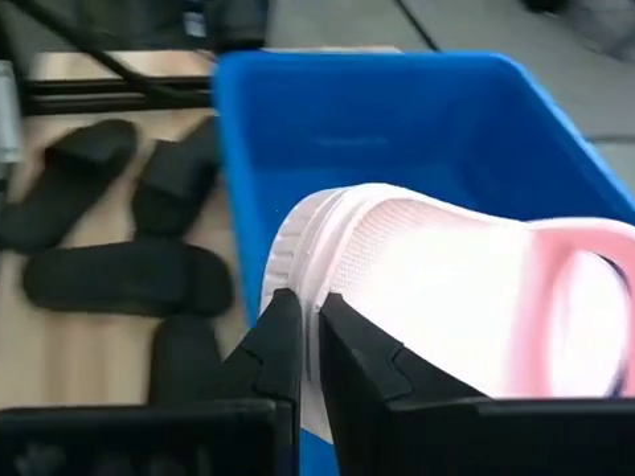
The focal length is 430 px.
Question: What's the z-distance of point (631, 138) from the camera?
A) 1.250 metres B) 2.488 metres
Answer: B)

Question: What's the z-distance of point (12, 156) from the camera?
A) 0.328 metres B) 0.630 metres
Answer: B)

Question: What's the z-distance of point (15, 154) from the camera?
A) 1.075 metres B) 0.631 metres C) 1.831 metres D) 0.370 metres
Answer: B)

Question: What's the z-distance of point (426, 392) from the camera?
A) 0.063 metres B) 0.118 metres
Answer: A)

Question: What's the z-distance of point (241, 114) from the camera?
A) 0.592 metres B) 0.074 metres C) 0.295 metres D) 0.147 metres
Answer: A)

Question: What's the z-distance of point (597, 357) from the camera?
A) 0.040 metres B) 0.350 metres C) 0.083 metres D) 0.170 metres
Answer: D)

